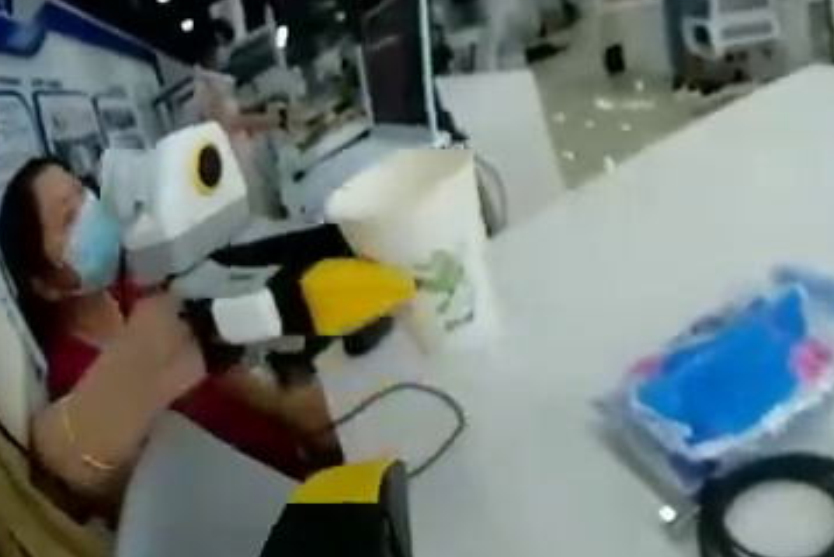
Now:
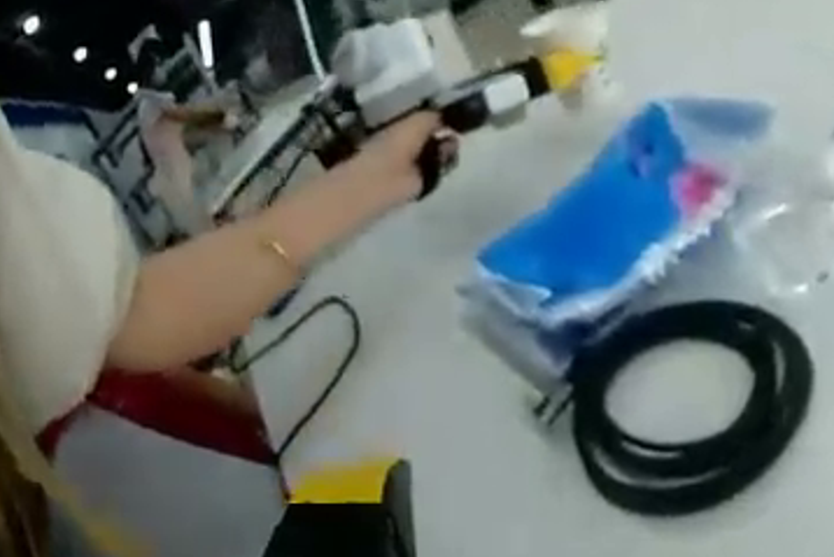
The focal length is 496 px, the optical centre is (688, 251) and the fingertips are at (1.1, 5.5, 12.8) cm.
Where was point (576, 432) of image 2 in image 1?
[700, 541]
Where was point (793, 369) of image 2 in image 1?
out of view
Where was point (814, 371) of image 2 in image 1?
out of view
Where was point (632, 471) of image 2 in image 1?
out of view
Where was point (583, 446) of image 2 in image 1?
[705, 552]
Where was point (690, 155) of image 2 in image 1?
[810, 332]
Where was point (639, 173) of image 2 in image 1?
[770, 343]
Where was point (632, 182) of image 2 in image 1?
[763, 350]
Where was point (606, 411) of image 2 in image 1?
[726, 528]
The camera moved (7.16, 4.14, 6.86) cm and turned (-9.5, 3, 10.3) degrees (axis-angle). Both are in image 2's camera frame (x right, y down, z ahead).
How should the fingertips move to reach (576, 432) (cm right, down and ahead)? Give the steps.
Same point in image 1: (700, 541)
Lens distortion: too large to triangulate
Depth by eye ≈ 21.2 cm
Right of the camera ≈ -5.1 cm
Down from the camera ≈ 8.3 cm
From the fingertips = (right, down, depth) − fingertips = (-5.1, 8.3, 21.2) − (1.1, 5.5, 12.8) = (-6.2, 2.8, 8.4) cm
Would the fingertips close on that exact spot? no
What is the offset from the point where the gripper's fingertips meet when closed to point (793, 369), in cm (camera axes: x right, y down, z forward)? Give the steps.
Same point in image 1: out of view, so can't triangulate
Depth by eye ≈ 20.5 cm
Right of the camera ≈ 4.5 cm
Down from the camera ≈ 5.0 cm
From the fingertips = (right, down, depth) − fingertips = (4.5, 5.0, 20.5) − (1.1, 5.5, 12.8) = (3.4, -0.5, 7.7) cm
Would the fingertips close on that exact spot? no
